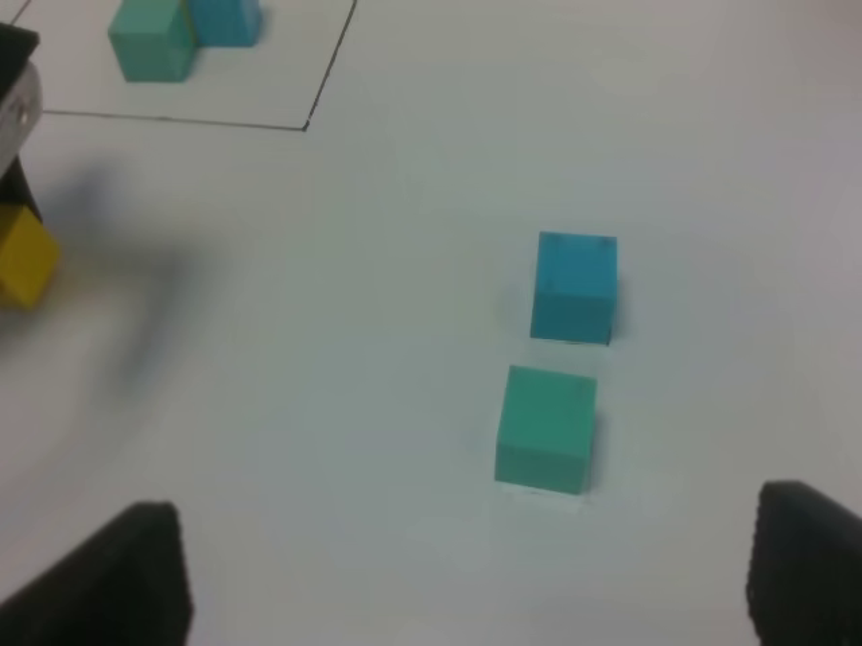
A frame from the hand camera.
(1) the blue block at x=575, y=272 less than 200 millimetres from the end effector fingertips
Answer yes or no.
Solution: No
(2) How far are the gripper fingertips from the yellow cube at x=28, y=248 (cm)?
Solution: About 39.3 centimetres from the yellow cube at x=28, y=248.
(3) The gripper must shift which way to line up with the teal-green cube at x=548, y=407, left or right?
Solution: Looks like right.
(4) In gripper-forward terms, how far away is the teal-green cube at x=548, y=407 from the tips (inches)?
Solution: 8.7 inches.
